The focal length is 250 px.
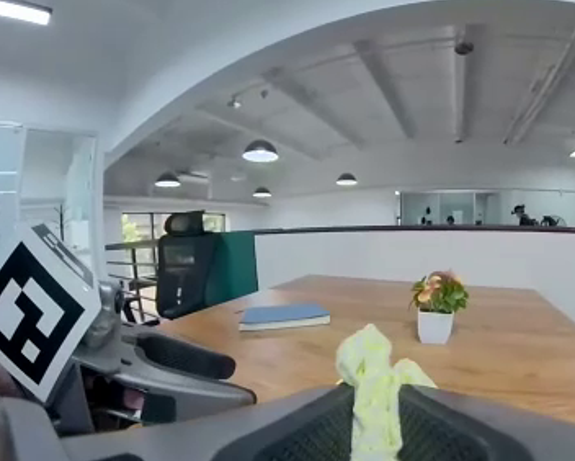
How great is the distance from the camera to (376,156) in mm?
5686

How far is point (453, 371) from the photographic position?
0.28 meters

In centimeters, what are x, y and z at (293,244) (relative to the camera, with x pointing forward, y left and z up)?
(128.2, -2.7, -7.0)

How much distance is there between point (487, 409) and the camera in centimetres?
4.9

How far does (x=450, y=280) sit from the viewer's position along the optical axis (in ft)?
1.23

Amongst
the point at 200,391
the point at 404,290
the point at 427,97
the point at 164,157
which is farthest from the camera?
the point at 164,157

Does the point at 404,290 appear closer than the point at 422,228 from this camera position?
Yes

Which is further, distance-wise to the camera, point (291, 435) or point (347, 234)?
point (347, 234)

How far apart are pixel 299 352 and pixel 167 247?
5.246 feet

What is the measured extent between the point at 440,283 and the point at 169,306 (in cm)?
177.0

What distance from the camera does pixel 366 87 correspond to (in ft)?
12.60

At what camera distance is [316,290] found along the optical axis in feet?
2.96

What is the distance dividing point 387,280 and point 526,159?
564.6cm

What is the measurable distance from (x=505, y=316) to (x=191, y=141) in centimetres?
589.8

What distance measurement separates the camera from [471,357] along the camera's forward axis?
1.010 feet

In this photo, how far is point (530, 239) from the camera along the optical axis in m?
0.62

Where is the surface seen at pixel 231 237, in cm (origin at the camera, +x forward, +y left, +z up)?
(162.2, 35.4, -4.3)

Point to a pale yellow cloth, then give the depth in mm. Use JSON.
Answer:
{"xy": [374, 430], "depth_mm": 78}
